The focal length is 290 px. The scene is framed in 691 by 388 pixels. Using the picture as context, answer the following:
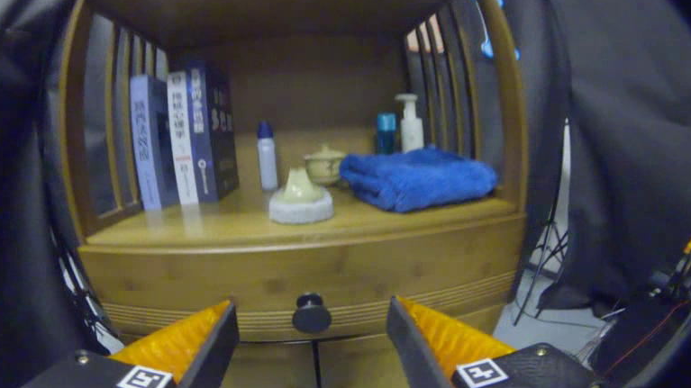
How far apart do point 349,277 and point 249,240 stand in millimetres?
110

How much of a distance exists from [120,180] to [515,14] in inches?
46.45

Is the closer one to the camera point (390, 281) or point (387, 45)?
point (390, 281)

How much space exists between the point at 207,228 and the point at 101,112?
0.502m

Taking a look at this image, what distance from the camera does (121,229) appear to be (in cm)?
29.2

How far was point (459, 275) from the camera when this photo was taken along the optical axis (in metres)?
0.321

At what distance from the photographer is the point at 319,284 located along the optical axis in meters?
0.288

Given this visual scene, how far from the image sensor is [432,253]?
306mm

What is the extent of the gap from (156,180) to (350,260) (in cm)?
33.3

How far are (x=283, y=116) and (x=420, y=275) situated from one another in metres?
0.457

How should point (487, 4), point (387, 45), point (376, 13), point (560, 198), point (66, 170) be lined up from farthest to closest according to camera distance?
point (560, 198) > point (387, 45) > point (376, 13) > point (487, 4) > point (66, 170)

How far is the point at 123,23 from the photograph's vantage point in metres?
0.293

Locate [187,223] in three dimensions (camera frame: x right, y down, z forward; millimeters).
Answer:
(-190, 42, 321)

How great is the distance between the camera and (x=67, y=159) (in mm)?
213

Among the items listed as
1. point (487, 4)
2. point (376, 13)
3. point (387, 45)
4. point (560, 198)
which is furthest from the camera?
point (560, 198)

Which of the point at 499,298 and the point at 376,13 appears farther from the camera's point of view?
the point at 376,13

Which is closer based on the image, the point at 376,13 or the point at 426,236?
the point at 426,236

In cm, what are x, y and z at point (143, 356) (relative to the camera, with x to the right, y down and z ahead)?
(-7.3, 7.1, 7.4)

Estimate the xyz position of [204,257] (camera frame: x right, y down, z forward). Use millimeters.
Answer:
(-136, 71, 259)

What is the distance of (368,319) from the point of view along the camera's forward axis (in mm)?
309

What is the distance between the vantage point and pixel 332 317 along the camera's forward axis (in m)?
0.299

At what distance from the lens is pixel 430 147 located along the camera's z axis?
489 mm

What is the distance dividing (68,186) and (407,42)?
27.18 inches
